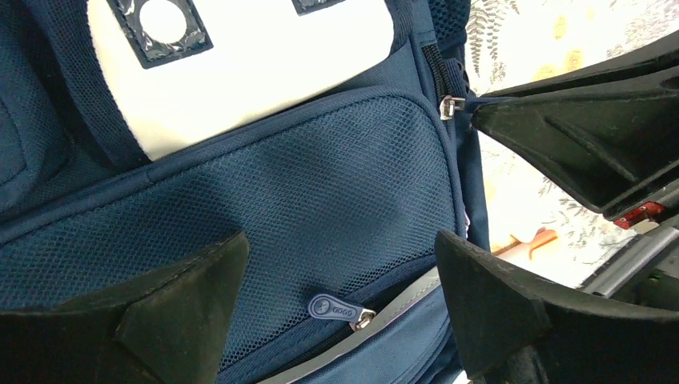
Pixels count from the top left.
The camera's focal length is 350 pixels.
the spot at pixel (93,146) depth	12 cm
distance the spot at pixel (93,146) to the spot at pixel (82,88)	2 cm
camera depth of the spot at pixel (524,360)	7 cm
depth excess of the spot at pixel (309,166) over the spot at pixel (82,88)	3 cm
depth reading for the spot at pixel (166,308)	8 cm
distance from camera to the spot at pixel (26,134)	11 cm
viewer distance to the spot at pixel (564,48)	32 cm
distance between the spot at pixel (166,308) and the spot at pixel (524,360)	8 cm
